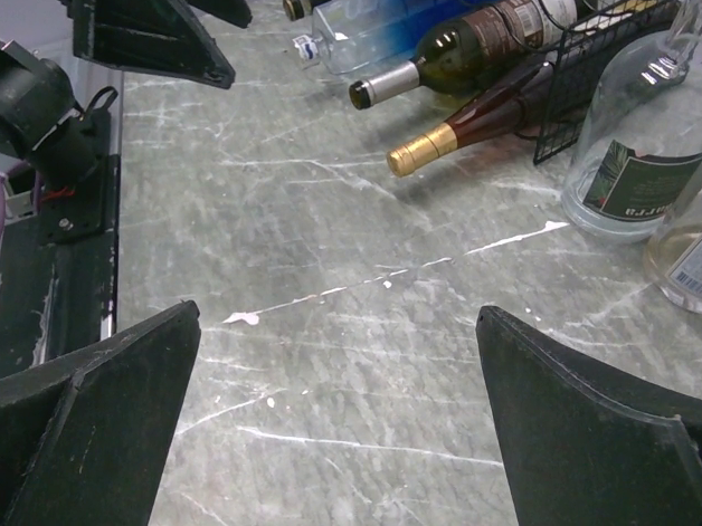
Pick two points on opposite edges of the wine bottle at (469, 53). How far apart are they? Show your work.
Real size ≈ 6.7 cm
Endpoints: (449, 20), (483, 76)
Size in pixels = √((483 - 449)² + (76 - 20)²) = 66 px
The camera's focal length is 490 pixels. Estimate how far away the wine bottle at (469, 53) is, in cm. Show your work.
Distance = focal length × real size / size in pixels = 490 × 6.7 / 66 = 49.7 cm
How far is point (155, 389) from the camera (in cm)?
11.8
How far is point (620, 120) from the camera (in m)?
0.346
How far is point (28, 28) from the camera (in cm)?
69.4
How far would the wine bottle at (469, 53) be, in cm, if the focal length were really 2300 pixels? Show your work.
Distance = focal length × real size / size in pixels = 2300 × 6.7 / 66 = 233.5 cm
